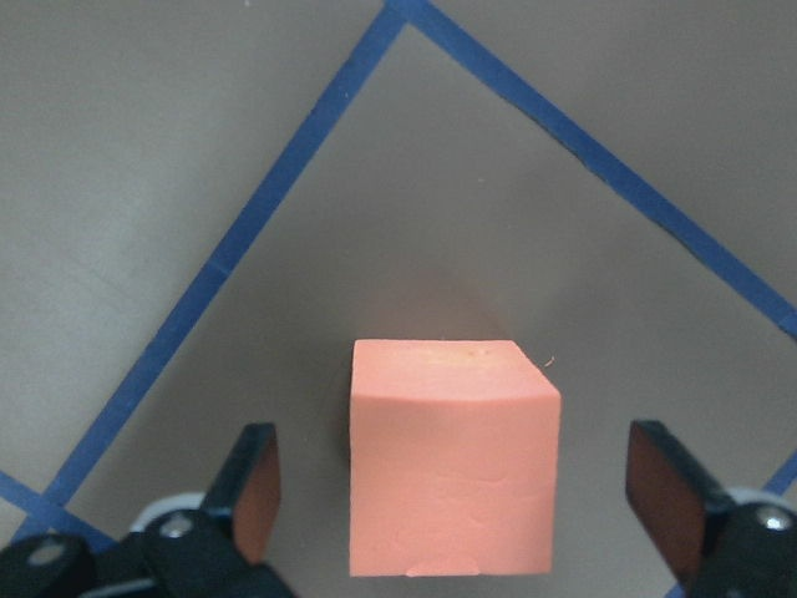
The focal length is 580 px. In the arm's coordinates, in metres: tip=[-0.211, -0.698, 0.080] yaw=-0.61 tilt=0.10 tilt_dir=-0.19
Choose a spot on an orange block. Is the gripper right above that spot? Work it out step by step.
Orange block: pixel (451, 474)
Spot straight below the gripper: (443, 419)
Gap right in the picture ≈ 0.003 m
Gap up in the picture ≈ -0.018 m
Picture right, in the arm's axes = (cos(yaw), sin(yaw)) = (cos(-0.61), sin(-0.61)) = (0.820, -0.573)
Picture up, in the arm's axes = (-sin(yaw), cos(yaw)) = (0.573, 0.820)
Move = gap right × picture right + gap up × picture up = 0.003 × (0.820, -0.573) + (-0.018) × (0.573, 0.820) = (-0.008, -0.016) m
Goal = tip + move = (-0.211, -0.698) + (-0.008, -0.016) = (-0.219, -0.714) m
Distance to move = √((-0.008)² + (-0.016)²) = 0.018 m
Lined up (within 0.02 m)? 0.018 < 0.02, so yes
